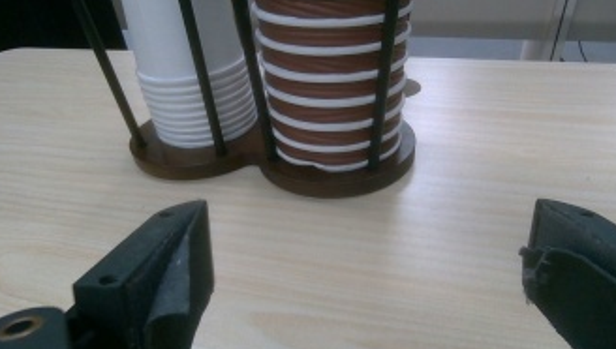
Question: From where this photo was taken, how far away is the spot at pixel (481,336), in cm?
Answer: around 16 cm

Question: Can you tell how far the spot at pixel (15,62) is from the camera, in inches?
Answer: around 21 in

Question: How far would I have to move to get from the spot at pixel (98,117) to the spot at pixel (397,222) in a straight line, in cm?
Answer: around 29 cm

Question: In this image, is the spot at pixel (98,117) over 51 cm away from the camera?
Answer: no

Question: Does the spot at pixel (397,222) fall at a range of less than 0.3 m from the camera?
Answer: yes

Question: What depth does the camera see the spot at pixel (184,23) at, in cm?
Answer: around 23 cm

